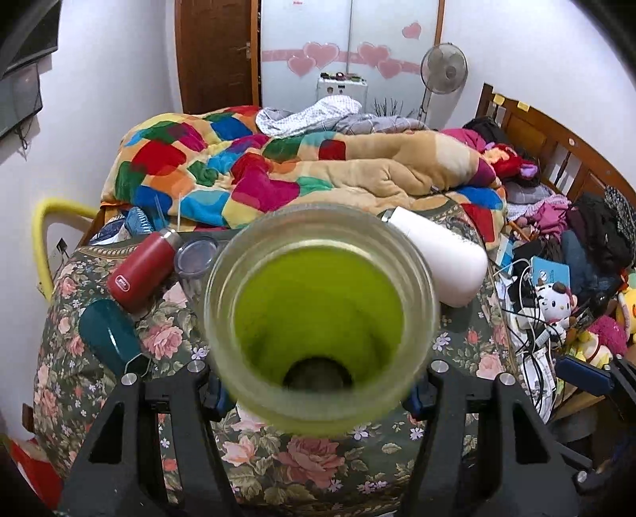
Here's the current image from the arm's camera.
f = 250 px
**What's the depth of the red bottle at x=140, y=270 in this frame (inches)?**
9.9 in

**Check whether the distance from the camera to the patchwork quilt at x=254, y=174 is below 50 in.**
Yes

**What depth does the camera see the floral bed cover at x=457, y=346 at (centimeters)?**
25.1 cm

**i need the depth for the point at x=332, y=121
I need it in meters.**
0.745 m

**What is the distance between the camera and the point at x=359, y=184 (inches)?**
24.4 in

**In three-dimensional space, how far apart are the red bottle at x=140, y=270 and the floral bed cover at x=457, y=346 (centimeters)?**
40.7 cm

